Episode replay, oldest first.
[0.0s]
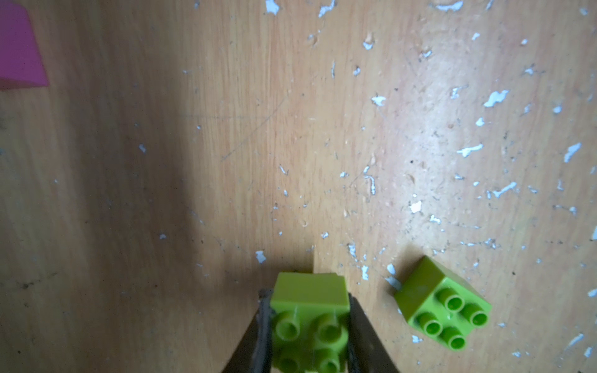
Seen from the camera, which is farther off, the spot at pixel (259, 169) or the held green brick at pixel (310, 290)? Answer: spot at pixel (259, 169)
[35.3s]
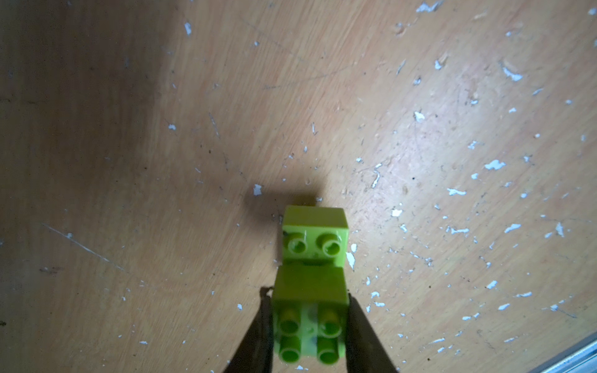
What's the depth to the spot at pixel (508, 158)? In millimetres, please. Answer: 121
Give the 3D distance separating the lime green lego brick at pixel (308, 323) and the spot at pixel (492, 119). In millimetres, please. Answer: 134
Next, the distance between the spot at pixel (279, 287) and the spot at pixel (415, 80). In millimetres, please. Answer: 112
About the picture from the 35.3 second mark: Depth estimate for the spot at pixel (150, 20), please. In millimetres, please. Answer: 95
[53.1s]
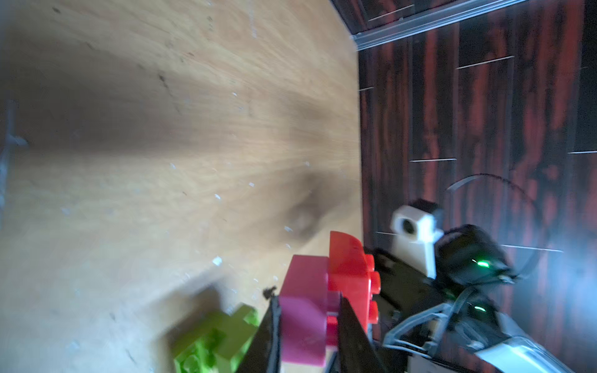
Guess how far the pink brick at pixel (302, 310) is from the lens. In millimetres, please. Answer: 93
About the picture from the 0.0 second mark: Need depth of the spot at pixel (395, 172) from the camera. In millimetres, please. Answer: 109
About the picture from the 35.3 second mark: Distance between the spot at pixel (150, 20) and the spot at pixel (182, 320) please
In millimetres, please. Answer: 197
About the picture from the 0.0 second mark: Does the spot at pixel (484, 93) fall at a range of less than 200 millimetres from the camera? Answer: yes
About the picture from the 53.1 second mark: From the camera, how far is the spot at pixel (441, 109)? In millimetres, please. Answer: 611
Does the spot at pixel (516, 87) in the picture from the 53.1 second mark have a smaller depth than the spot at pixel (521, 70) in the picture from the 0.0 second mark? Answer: no
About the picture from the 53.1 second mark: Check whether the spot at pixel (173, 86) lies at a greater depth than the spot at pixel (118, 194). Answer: yes
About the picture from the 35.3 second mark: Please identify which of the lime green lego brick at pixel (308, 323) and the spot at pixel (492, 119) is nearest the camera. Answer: lime green lego brick at pixel (308, 323)
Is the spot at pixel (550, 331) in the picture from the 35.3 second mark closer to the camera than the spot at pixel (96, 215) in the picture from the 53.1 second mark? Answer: no
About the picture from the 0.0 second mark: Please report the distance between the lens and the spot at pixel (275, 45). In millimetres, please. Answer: 97
